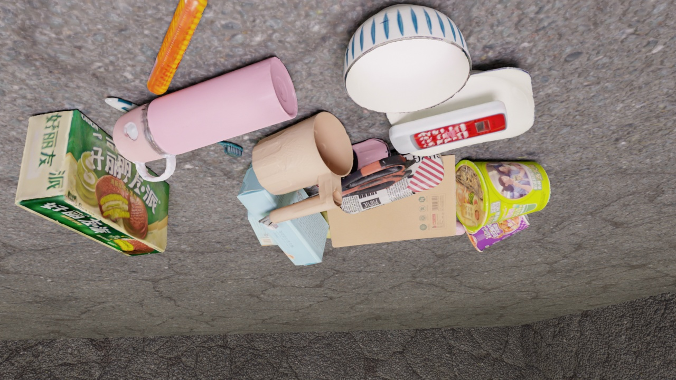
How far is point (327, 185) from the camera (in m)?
0.651
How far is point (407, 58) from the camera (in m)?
0.423
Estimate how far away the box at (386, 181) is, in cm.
70.2
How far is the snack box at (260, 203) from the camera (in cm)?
72.9
